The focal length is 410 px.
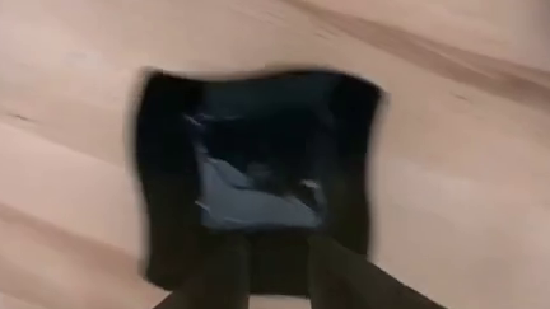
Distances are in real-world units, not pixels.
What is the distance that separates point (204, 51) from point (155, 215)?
0.075 metres

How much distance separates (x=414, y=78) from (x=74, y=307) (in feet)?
0.655

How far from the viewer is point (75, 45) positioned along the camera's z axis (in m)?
0.178

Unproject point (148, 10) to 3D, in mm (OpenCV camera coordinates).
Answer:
(-54, -60, 173)

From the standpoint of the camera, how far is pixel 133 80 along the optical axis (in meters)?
0.180

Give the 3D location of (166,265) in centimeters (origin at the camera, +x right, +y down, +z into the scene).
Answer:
(-5.1, 5.1, 18.5)

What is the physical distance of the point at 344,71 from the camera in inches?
6.85

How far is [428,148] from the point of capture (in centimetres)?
17.8

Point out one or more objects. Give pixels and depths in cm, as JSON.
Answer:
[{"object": "small black plate", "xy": [257, 167], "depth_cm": 17.7}]

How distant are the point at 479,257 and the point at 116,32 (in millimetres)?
187

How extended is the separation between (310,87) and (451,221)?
0.280 ft

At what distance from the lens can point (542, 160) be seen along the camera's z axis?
0.177 m

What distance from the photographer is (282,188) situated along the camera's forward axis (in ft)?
0.584

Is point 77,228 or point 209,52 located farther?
point 77,228

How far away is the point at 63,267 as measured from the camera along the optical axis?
201mm

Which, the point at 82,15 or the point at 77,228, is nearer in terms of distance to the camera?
the point at 82,15

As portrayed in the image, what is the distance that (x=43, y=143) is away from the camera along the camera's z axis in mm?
188
